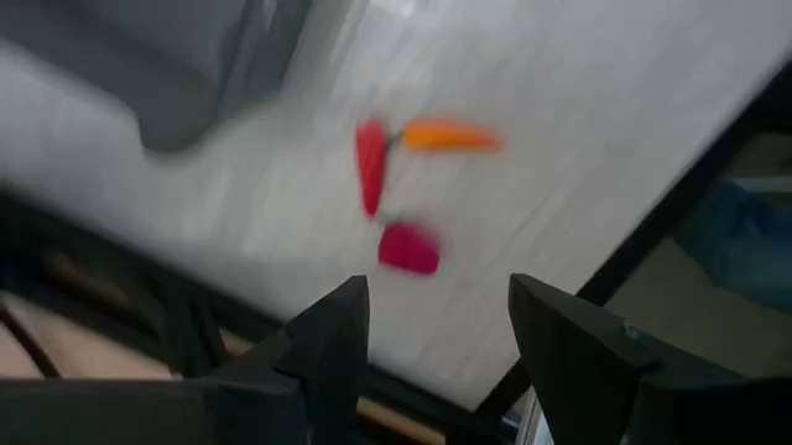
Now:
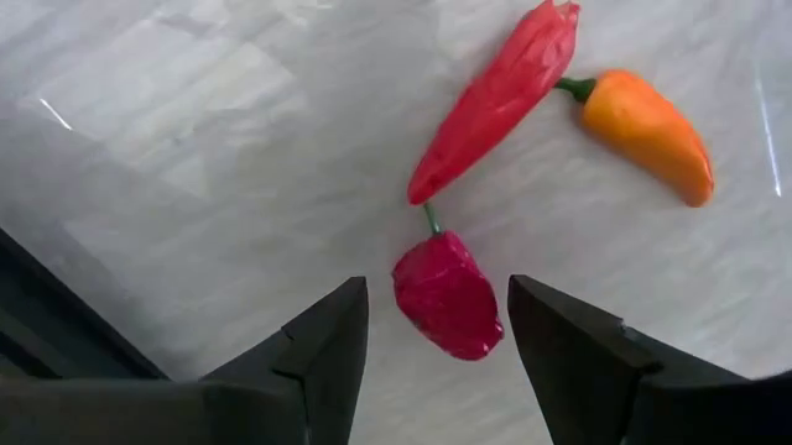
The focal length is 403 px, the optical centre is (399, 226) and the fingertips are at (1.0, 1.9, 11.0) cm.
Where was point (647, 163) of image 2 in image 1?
[453, 148]
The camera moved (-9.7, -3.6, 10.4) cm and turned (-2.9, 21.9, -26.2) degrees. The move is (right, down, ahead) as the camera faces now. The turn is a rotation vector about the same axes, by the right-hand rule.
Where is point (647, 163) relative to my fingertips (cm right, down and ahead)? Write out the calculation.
In image 1: (453, 148)
Lens distortion: small
With the camera's turn undone = (453, 148) rotated by (2.9, -21.9, 26.2) degrees = (337, 124)
Parallax in x = 337 - 647 = -310 px
Pixels from centre = 337 - 399 = -62 px
Depth = (focal length * move right - pixels from centre * move ahead) / parallax = (403 * (-9.7) - (-62) * 10.4) / (-310) = (-3909.1 - (-644.8)) / (-310) = -3264.3 / (-310) = 10.5 cm
Right of the camera ≈ 6.6 cm
Down from the camera ≈ -1.7 cm
Offset = (right, down, depth) - fingertips = (6.6, -1.7, 10.5) - (1.0, 1.9, 11.0) = (5.6, -3.6, -0.5) cm
Between the fingers? no
